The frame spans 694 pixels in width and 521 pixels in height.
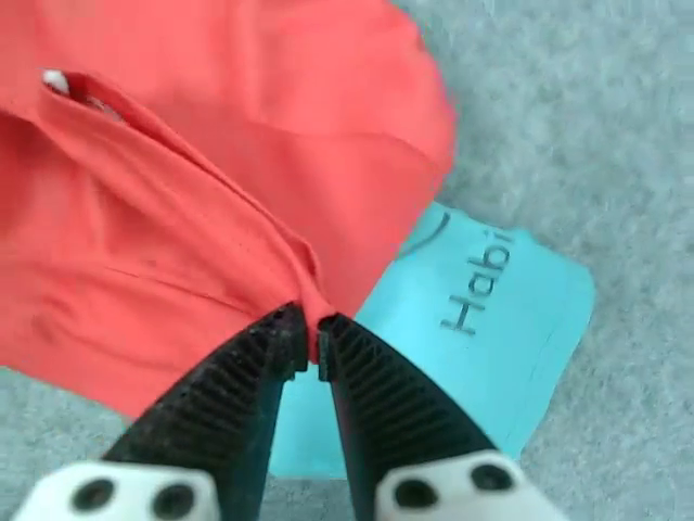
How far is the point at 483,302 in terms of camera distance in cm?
24.1

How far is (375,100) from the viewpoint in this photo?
0.683 ft

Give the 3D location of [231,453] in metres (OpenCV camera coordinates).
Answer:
(-0.019, 0.034, 0.084)

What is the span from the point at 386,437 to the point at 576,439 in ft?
0.89

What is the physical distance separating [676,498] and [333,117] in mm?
352

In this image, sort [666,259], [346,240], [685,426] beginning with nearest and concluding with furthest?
[346,240]
[666,259]
[685,426]

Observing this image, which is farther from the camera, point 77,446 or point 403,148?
point 77,446

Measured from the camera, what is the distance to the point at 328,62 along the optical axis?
0.21 meters

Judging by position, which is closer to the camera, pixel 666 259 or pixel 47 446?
pixel 47 446

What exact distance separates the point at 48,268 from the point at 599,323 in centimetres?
28.7

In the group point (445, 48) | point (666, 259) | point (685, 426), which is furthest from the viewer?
point (685, 426)

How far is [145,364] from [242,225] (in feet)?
0.32

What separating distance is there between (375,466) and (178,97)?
17.2cm

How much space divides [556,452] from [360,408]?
265mm

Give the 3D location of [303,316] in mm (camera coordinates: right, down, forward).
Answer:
(-11, 17, 137)

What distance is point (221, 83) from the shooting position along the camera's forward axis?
205 millimetres

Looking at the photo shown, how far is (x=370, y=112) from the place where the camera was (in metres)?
0.21

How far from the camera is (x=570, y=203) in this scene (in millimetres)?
263

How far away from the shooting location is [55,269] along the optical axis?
21.1 cm

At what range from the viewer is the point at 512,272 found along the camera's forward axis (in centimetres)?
23.9

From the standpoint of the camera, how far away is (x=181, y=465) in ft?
0.26

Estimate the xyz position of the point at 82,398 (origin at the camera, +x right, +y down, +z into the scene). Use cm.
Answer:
(-12.8, 7.2, 24.5)

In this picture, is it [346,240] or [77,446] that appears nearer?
[346,240]
